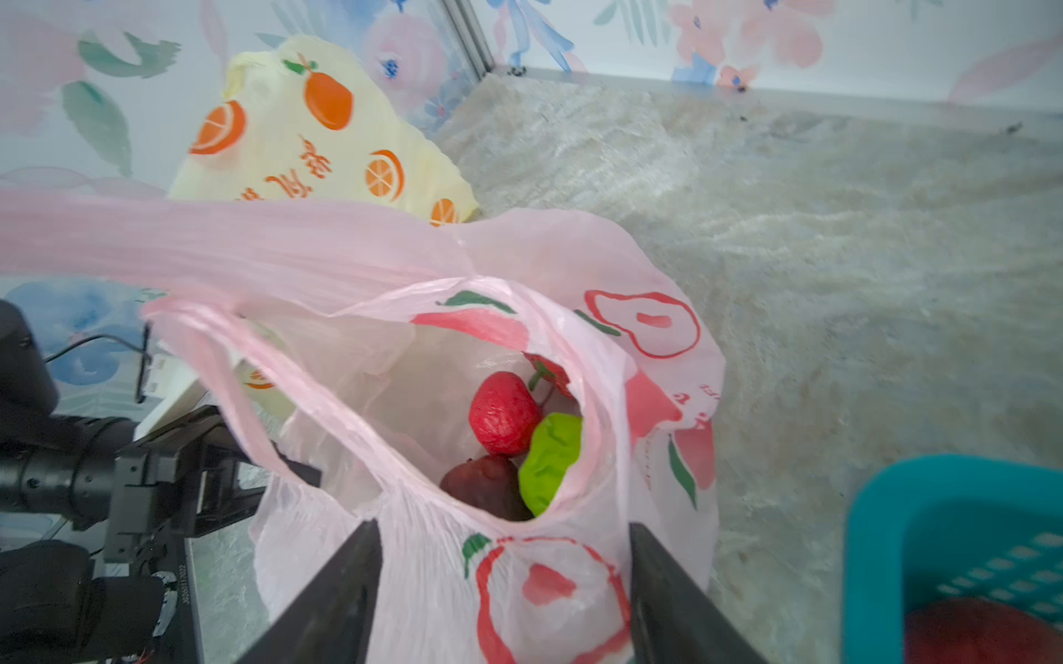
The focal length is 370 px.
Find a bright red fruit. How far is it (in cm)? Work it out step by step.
Pixel: (504, 411)
Endpoints: (475, 434), (532, 398)
Size in the image = √((532 − 475)² + (434 − 398)²) = 67 px
Real size ≈ 4.8 cm
Distance from the camera = focal length × real size / size in the image = 370 × 4.8 / 67 = 26.5 cm
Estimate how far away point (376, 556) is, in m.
0.092
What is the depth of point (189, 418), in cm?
25.8
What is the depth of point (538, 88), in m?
0.531
